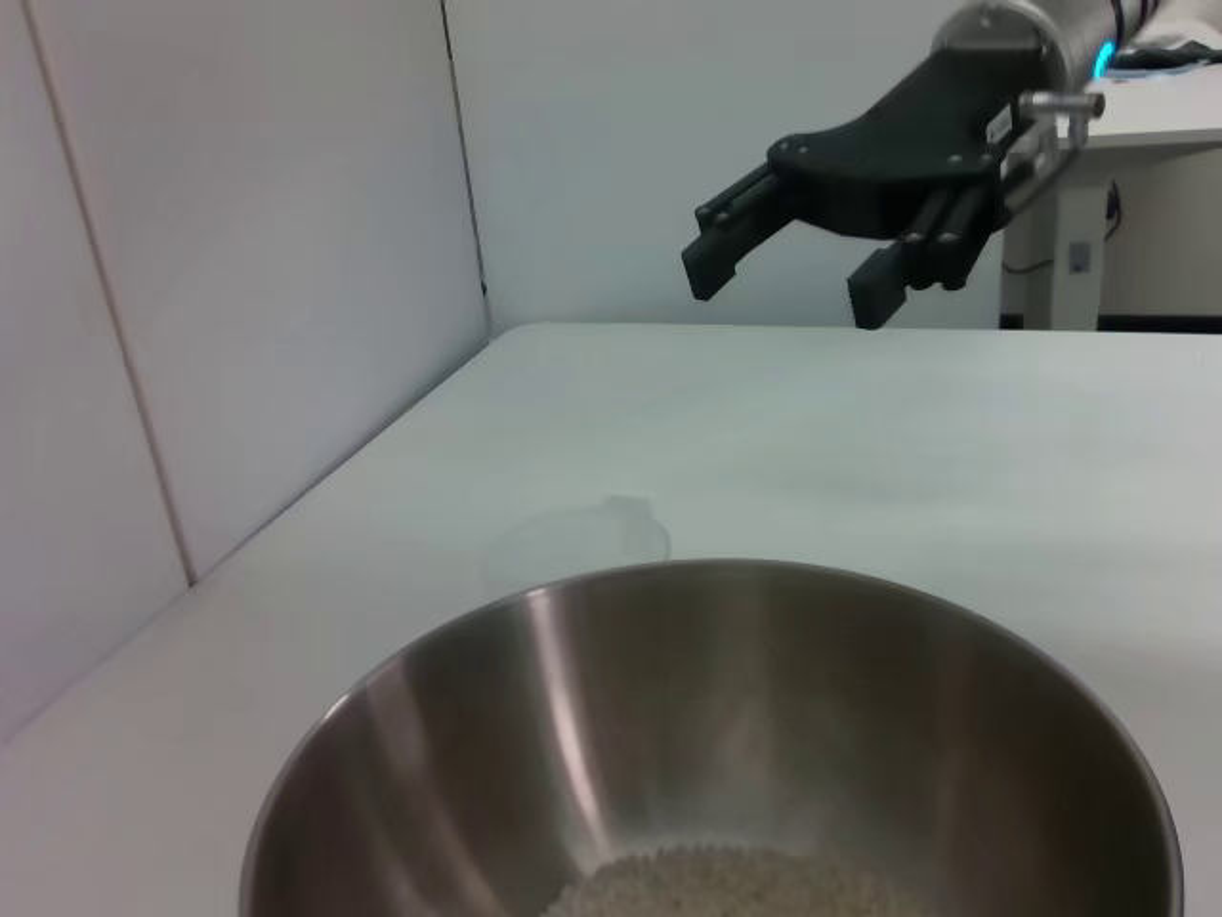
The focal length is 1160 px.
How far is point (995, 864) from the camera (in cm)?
33.4
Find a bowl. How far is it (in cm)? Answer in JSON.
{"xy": [726, 709], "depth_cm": 39.3}
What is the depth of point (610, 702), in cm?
39.3
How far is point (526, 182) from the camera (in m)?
0.88
